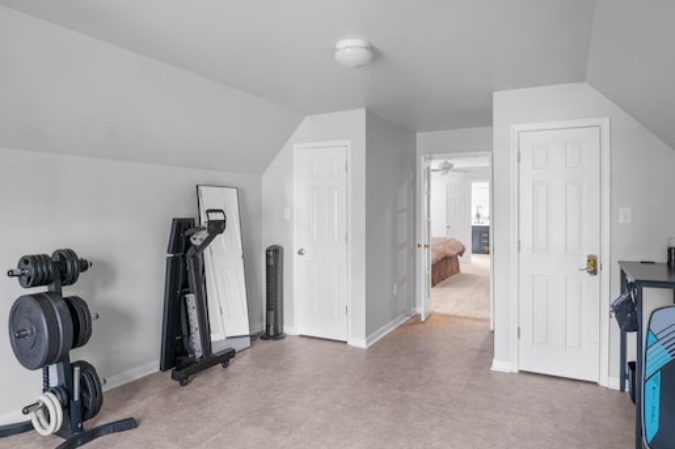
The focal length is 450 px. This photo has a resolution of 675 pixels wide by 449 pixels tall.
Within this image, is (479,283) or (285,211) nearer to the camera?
(285,211)

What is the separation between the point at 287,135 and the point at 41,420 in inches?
128

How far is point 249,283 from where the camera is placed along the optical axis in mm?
5003

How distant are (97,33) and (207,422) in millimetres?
2505

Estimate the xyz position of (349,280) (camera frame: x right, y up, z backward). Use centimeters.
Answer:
(12, -58, -469)

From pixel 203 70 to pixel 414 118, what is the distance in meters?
2.42

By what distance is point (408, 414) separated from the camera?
311cm

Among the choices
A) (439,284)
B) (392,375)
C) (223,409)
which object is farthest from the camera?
(439,284)

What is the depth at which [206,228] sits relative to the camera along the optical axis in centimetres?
385

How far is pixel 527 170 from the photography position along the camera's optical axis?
3.79 meters

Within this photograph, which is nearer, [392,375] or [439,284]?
[392,375]

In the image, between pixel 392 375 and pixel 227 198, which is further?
pixel 227 198

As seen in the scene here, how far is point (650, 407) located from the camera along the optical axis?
252cm

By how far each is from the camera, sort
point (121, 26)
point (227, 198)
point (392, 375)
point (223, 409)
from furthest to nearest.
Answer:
point (227, 198) → point (392, 375) → point (223, 409) → point (121, 26)

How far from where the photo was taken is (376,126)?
481 cm

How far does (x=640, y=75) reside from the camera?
8.29 feet

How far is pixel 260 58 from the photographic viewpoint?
3086 mm

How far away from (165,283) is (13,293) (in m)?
1.08

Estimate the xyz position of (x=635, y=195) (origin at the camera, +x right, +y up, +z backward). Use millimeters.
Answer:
(2286, 222, -3446)

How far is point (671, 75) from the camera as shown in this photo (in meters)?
2.20

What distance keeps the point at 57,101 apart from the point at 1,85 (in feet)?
1.07

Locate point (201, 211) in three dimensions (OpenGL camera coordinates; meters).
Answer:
(-1.26, 0.12, -4.24)

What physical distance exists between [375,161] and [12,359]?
3452 millimetres
